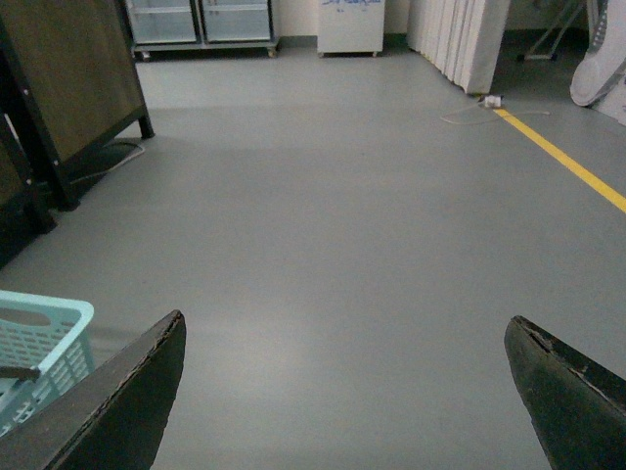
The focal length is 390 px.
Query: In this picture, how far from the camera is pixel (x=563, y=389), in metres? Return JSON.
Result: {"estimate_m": 0.079}
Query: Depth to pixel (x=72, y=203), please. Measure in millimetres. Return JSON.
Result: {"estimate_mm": 1262}
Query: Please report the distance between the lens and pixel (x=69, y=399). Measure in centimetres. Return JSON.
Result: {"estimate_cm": 6.7}
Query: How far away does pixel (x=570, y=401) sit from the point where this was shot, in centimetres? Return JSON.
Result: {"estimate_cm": 7.7}
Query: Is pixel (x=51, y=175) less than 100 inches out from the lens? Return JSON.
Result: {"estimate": true}
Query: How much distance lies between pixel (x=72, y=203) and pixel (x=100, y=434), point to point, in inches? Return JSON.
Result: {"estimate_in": 55.9}
